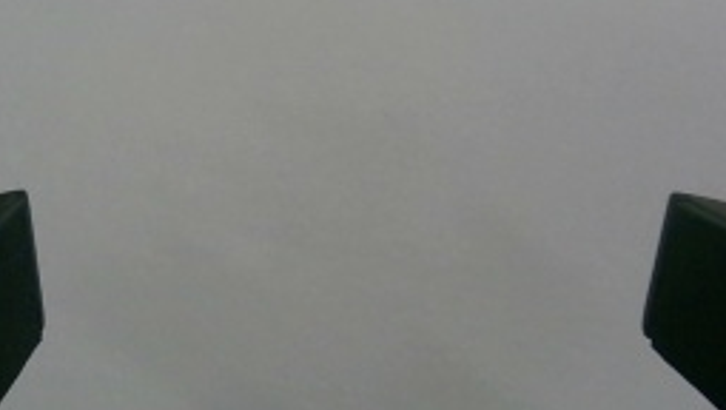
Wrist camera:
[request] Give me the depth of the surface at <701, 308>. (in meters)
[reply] 0.087 m.
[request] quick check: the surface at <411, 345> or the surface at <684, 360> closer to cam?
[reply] The surface at <684, 360>.
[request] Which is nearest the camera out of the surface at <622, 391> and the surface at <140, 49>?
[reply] The surface at <622, 391>.
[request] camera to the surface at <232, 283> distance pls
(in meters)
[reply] 0.201 m.
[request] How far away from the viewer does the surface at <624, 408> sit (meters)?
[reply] 0.191 m.
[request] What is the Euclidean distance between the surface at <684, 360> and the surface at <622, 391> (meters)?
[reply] 0.112 m.
